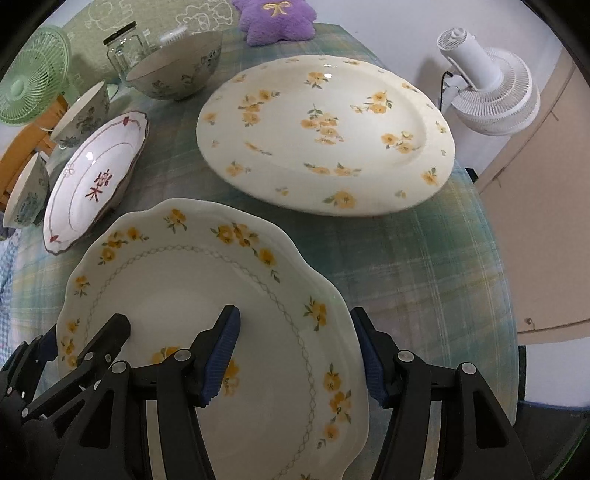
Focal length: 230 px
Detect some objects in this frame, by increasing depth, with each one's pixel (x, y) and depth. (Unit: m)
- oval floral plate: [291, 403], 0.098 m
- oval floral plate: [325, 135], 0.169 m

